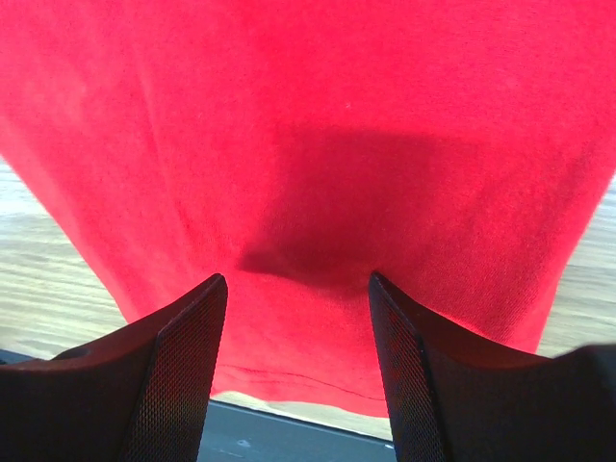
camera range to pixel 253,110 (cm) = 12
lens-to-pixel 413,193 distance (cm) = 12
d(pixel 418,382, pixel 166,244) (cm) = 13
